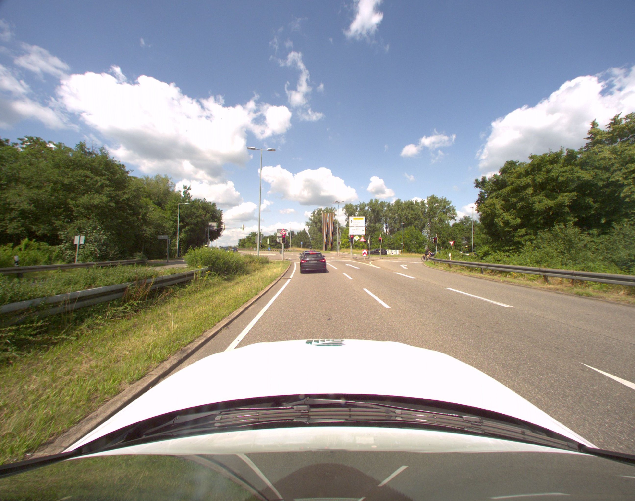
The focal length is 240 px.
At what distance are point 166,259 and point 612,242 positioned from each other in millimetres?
45062

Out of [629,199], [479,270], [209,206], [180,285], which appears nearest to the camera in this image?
[180,285]

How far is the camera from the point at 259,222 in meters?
20.4

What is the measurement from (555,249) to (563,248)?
19.8 inches

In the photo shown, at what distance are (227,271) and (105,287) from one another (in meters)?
6.28

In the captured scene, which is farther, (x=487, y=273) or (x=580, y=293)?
(x=487, y=273)

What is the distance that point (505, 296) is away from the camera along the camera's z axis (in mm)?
7802

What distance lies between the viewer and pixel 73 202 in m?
18.3

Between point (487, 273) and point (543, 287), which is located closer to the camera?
point (543, 287)

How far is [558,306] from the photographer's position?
638cm

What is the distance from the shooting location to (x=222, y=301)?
652 cm

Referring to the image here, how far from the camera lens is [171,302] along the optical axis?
5961 mm

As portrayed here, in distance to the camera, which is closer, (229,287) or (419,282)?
(229,287)

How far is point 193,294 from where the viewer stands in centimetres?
700

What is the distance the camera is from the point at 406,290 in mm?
8825

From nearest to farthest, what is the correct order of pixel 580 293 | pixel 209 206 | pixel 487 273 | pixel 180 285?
pixel 180 285
pixel 580 293
pixel 487 273
pixel 209 206

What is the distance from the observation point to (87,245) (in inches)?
715

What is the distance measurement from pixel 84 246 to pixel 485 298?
2544cm

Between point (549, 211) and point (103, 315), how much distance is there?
28957 millimetres

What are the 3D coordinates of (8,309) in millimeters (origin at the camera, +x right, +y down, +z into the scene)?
(-4024, 764, 3052)

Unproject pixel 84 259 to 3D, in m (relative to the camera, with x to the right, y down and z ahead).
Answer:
(-17.66, 0.74, 17.65)

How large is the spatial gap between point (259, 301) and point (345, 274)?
25.5 ft

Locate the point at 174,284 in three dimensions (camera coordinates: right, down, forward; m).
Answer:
(-4.27, 1.01, 6.89)
